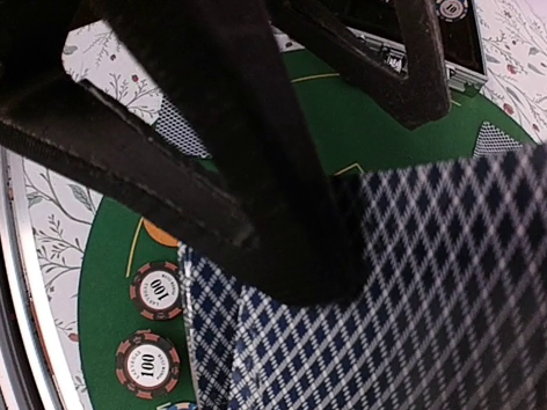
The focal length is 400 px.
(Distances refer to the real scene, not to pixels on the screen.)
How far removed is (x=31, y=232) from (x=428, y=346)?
30.0cm

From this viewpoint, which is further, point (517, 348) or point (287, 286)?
point (287, 286)

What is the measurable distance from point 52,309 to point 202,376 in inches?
9.01

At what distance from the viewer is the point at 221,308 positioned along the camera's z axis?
67 millimetres

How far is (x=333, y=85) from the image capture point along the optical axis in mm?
343

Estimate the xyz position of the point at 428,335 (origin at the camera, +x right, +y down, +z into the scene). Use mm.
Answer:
(19, 16, 44)

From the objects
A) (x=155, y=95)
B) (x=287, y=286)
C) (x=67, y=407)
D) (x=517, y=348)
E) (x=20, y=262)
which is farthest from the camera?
(x=155, y=95)

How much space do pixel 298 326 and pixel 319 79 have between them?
0.316 meters

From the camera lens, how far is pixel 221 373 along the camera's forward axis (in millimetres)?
67

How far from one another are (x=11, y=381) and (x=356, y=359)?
0.924 feet

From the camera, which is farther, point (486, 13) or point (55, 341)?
point (486, 13)

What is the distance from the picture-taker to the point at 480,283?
0.039 m

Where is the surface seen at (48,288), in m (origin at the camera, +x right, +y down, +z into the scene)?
(-0.162, 0.059, 0.247)

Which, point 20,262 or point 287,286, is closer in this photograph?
point 287,286

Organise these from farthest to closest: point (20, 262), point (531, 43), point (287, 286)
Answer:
point (531, 43) → point (20, 262) → point (287, 286)

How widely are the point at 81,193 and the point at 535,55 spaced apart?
1.840 feet

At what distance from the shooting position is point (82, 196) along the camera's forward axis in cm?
27.6

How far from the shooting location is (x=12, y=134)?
5.6 centimetres

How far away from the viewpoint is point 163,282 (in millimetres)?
251

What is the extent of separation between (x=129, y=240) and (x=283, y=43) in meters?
0.227

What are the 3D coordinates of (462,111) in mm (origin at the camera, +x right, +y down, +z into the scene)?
(189, -95, 357)

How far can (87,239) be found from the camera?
0.264 metres

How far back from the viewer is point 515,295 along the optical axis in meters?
0.036
